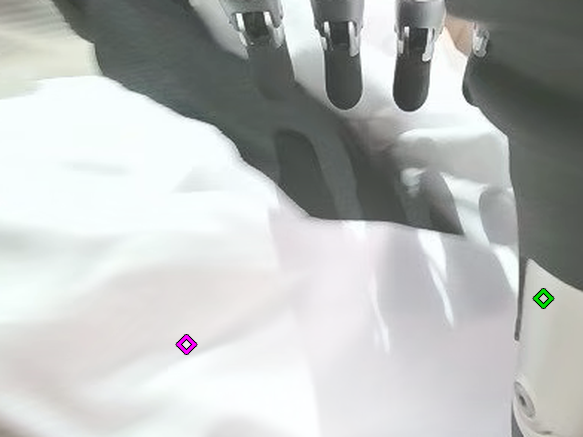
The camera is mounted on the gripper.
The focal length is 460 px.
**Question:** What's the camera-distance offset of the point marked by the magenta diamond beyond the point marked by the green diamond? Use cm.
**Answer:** 3.9 cm

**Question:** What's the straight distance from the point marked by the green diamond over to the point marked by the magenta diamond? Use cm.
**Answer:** 6.6 cm

